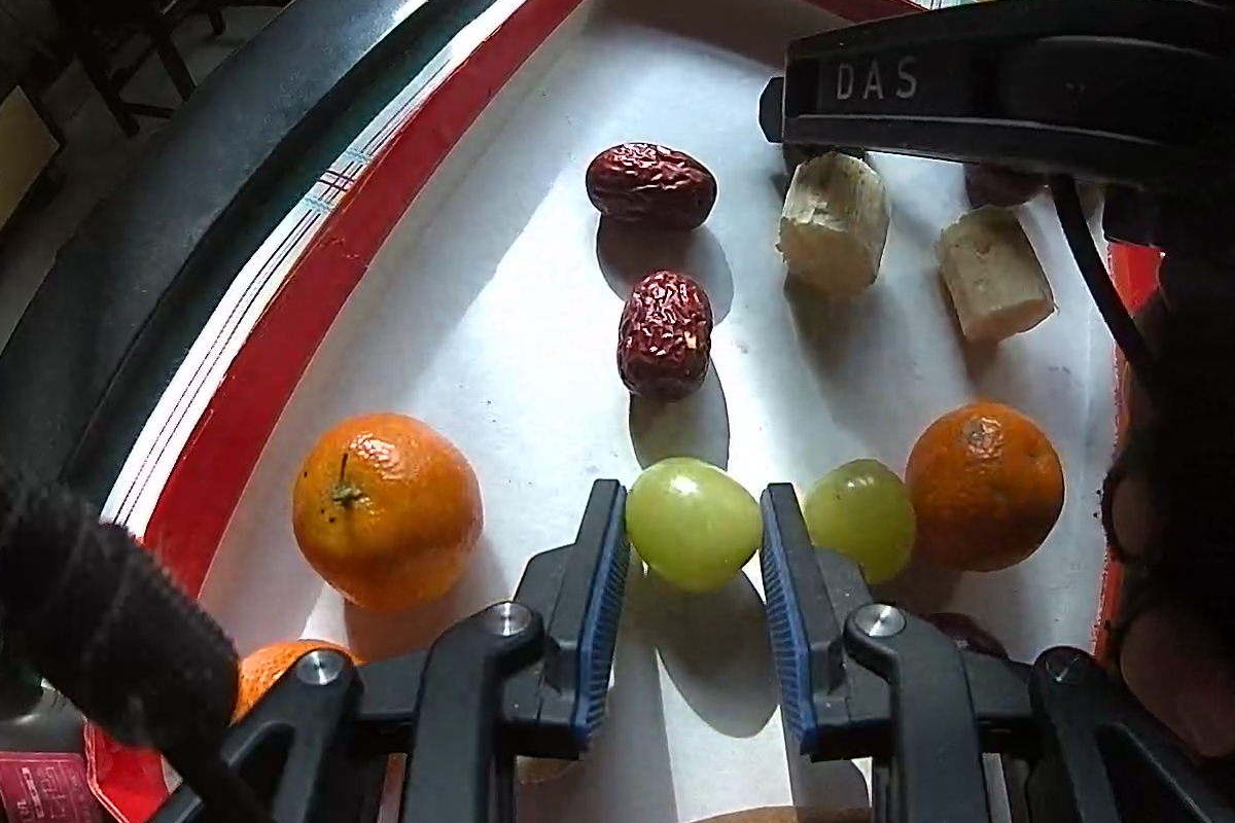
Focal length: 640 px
Q: If this photo were cut into a left photo and a right photo, which one, right or left, would the tangerine at (983, 474) mostly be missing from?
A: left
Q: Between saying the tangerine at (983, 474) is on the photo's right and saying it is on the photo's left, which is the mistake, the second or the first?
A: the second
